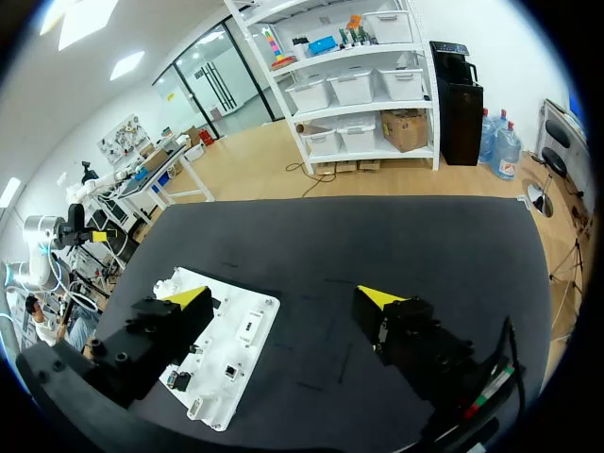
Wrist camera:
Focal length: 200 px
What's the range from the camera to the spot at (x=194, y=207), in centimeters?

Estimated at 61.4 centimeters.

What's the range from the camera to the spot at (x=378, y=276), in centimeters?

Estimated at 25.7 centimeters.

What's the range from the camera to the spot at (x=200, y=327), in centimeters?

Estimated at 8.9 centimeters.

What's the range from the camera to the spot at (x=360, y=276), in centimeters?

Estimated at 26.9 centimeters.

